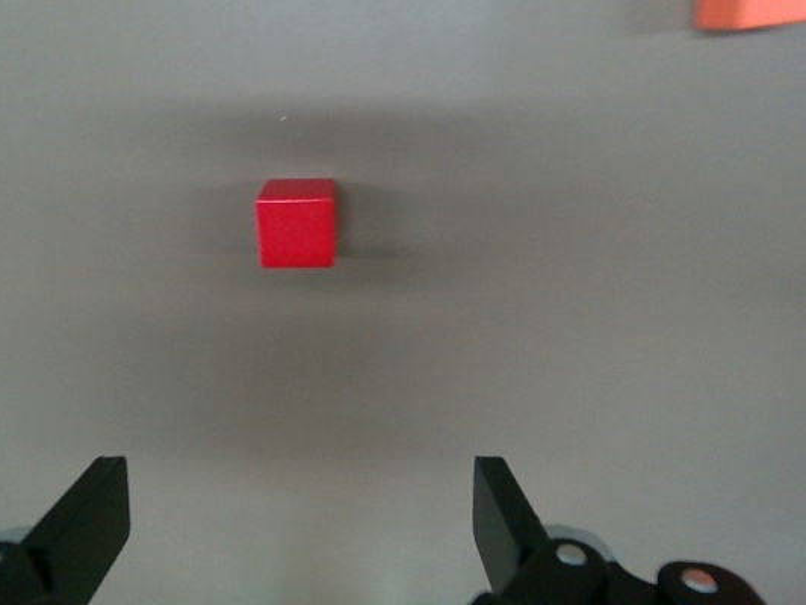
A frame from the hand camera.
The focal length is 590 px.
The breadth of the red block at 295,207 is about 2 inches.
